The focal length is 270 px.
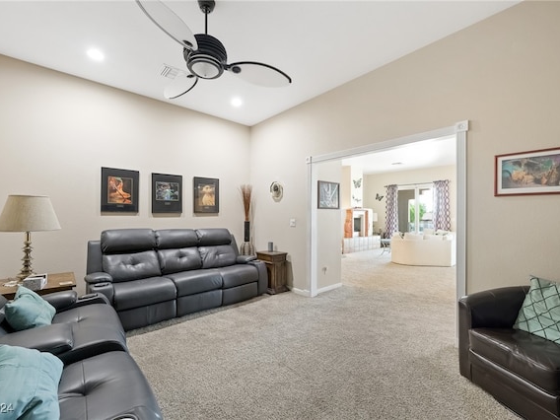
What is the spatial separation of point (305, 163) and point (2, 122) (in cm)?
385

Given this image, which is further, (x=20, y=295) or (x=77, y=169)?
(x=77, y=169)

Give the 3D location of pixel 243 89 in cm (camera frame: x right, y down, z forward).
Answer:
(-53, -173, 388)

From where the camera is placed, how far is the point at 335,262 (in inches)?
193

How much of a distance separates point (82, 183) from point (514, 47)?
194 inches

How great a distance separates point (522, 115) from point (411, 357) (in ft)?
7.59

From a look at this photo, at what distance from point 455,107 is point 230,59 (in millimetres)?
2459

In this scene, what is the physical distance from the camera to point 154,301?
3156 millimetres

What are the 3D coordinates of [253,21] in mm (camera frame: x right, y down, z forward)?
(-245, -1755, 2521)

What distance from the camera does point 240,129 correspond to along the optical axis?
535 centimetres

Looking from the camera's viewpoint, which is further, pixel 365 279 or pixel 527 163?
pixel 365 279

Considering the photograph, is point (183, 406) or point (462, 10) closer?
point (183, 406)

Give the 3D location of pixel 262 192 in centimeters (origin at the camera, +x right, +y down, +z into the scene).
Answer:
(-33, -33, 516)

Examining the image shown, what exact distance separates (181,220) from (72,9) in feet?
9.60

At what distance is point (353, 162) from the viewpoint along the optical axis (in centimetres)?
881

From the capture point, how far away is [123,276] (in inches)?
135

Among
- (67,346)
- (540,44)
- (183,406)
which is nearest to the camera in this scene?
(67,346)

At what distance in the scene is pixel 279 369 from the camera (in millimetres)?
2323

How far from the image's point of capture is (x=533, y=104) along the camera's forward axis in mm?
2304

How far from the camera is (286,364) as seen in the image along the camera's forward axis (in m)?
2.40

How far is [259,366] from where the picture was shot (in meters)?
2.36

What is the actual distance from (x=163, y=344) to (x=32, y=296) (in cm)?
122

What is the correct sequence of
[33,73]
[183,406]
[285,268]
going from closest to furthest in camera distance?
[183,406]
[33,73]
[285,268]
